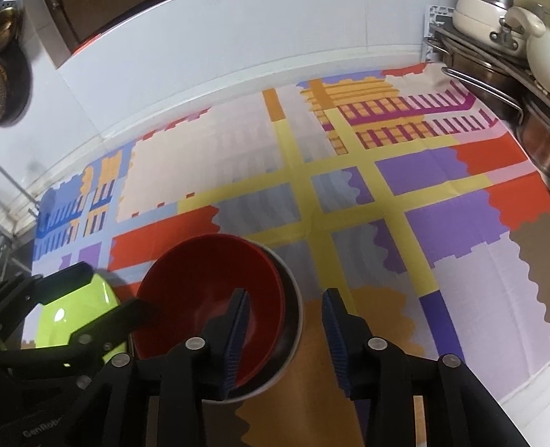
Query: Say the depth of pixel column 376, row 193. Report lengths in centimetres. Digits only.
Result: 27.1
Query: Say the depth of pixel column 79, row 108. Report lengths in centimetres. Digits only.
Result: 35.6
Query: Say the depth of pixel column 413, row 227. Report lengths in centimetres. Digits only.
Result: 23.9
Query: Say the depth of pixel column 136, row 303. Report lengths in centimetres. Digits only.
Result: 13.4
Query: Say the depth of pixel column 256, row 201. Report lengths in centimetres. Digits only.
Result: 29.9
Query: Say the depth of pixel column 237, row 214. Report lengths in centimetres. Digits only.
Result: 29.5
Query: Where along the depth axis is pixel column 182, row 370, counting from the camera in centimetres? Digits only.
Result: 6.4
